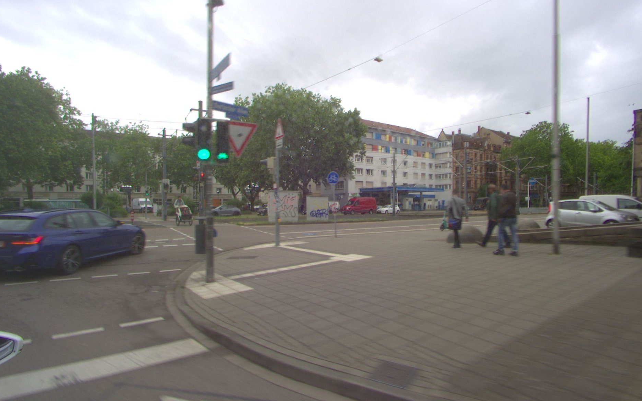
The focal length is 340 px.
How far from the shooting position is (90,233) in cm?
837

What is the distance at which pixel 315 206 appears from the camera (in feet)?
79.8

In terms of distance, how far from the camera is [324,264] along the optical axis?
27.5 ft

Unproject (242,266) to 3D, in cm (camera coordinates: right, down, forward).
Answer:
(-200, 162, 859)

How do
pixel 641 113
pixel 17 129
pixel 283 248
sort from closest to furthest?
pixel 283 248, pixel 641 113, pixel 17 129

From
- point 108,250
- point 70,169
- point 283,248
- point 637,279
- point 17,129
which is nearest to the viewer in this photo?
point 637,279

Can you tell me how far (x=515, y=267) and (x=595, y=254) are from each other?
3.05 meters

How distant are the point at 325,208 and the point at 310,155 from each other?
123 ft

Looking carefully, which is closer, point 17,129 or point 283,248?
point 283,248

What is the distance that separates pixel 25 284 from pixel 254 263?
4651 mm

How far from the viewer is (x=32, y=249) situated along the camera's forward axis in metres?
6.81

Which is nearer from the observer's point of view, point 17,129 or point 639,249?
point 639,249

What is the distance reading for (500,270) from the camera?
22.0ft

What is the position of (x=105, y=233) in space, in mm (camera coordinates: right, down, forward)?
(-5741, 839, 8994)

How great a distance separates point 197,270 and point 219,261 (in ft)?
3.86

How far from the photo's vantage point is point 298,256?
9.88 metres

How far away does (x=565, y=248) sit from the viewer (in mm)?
9263

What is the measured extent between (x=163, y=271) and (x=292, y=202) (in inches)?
605

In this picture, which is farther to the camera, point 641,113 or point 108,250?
point 641,113

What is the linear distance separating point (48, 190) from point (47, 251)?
9110 centimetres

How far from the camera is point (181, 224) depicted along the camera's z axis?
21110 millimetres

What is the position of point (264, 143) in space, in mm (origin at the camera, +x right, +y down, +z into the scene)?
(-8349, -8095, 49787)

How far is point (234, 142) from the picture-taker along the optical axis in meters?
7.13
